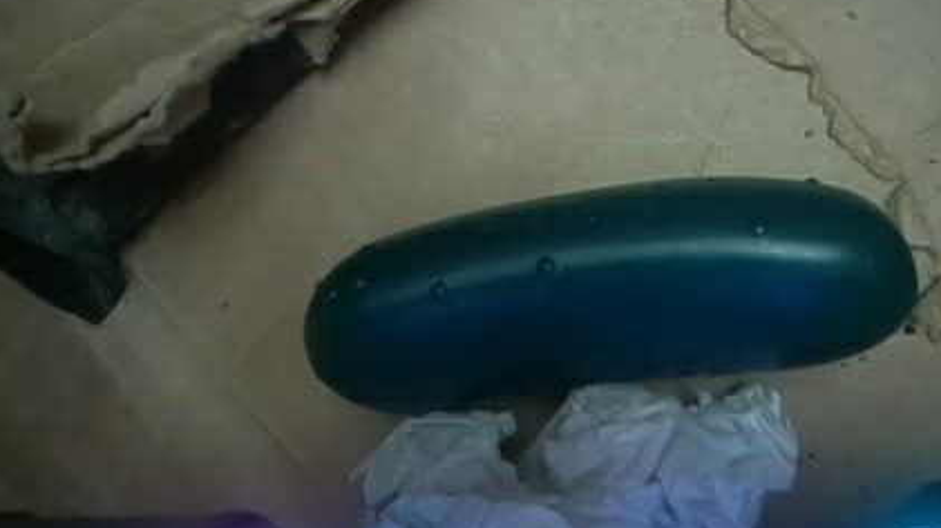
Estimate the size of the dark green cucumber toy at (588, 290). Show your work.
Real span ≈ 7.4 cm
Opposite edges: (308, 325), (909, 252)
Apparent span = √((909 − 308)² + (325 − 252)²) = 605 px
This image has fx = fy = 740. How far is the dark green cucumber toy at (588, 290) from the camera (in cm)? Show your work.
Depth = focal length × real span / apparent span = 740 × 7.4 / 605 = 9.1 cm
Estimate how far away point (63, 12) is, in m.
0.100
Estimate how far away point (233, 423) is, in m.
0.112
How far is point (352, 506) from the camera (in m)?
0.112
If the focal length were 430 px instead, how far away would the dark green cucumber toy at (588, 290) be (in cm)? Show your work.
Depth = focal length × real span / apparent span = 430 × 7.4 / 605 = 5.3 cm
